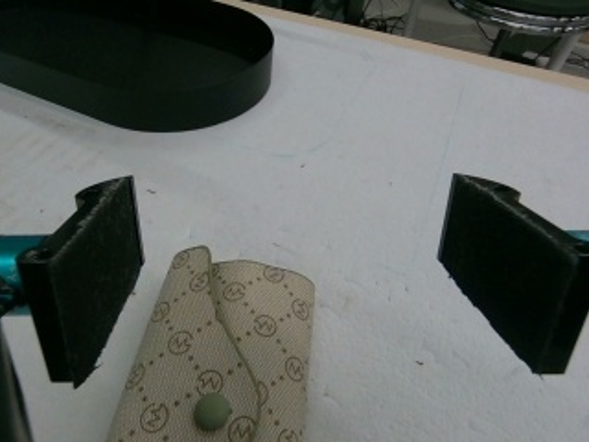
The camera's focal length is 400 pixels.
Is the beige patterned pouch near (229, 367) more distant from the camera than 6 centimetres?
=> Yes.
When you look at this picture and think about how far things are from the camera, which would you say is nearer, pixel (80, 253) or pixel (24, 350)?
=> Should be pixel (80, 253).
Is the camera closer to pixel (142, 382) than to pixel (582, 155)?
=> Yes.
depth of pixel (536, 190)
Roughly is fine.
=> It's roughly 25 centimetres from the lens.
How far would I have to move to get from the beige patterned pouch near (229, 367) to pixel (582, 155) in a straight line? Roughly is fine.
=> That's roughly 27 centimetres.
